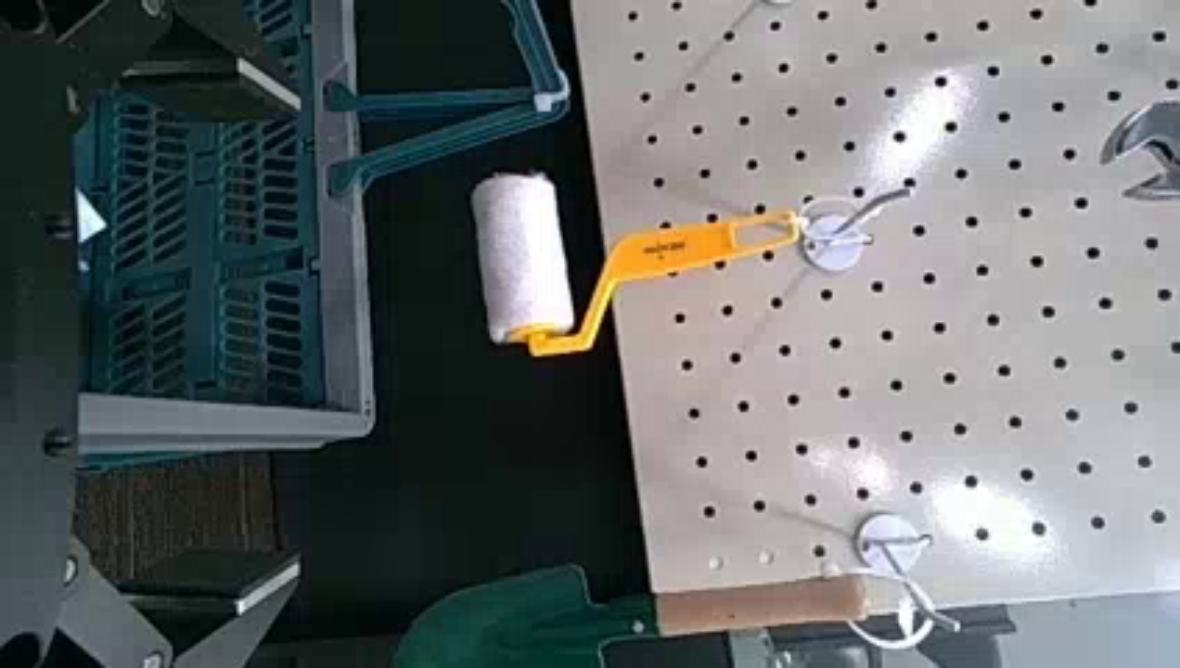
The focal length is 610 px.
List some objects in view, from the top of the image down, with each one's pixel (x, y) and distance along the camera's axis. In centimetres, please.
1. metal pegboard hook: [833, 235]; 34.7 cm
2. yellow paint roller: [521, 251]; 29.0 cm
3. white pegboard: [997, 374]; 33.4 cm
4. metal pegboard hook: [889, 544]; 33.1 cm

